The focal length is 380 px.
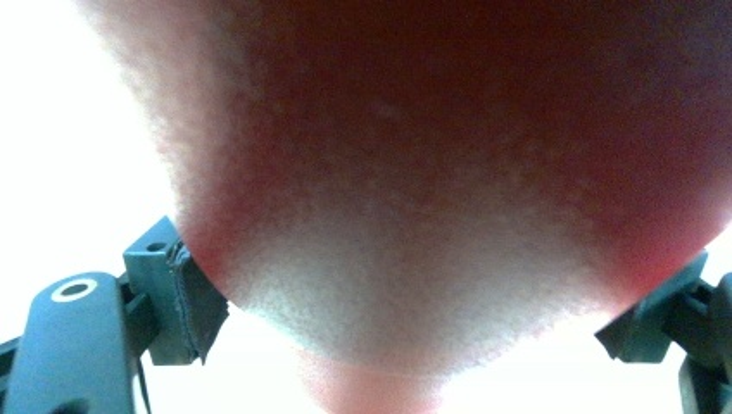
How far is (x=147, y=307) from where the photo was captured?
0.238ft

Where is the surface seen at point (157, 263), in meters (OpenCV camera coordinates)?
(-0.039, 0.010, 0.070)

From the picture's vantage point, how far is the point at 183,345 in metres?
0.076

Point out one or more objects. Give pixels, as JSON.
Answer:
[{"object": "red metal cup", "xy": [449, 197]}]

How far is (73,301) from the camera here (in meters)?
0.064

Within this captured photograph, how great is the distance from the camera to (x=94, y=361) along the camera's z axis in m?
0.053

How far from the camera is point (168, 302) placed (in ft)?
0.240

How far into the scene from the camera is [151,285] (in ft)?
0.236

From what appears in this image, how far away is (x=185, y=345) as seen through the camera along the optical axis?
0.251 feet

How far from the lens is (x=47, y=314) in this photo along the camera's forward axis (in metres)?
0.061

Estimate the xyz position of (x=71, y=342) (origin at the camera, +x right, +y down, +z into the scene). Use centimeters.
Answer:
(-4.5, 2.0, 5.6)

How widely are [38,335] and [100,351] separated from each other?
11 millimetres
